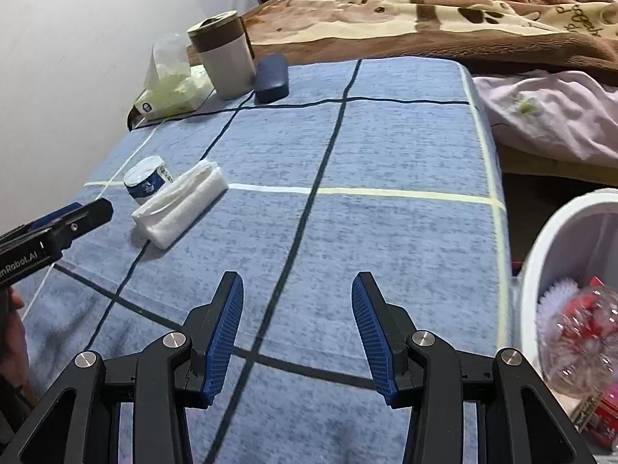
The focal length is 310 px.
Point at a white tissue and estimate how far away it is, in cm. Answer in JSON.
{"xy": [180, 201], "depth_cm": 28.9}
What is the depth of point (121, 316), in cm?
23.9
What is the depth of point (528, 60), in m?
0.398
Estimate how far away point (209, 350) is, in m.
0.076
